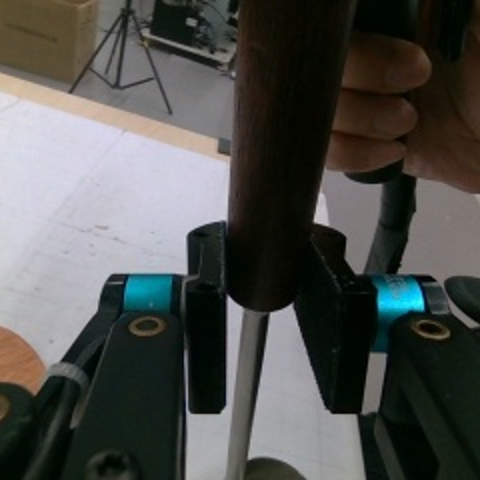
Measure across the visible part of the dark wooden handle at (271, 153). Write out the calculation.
Actual span ≈ 1.7 cm
Endpoints: (233, 152), (323, 156)
Apparent span = √((323 - 233)² + (156 - 152)²) = 90 px
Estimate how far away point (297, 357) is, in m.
0.306
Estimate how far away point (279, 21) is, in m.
0.067
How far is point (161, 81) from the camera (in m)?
2.472
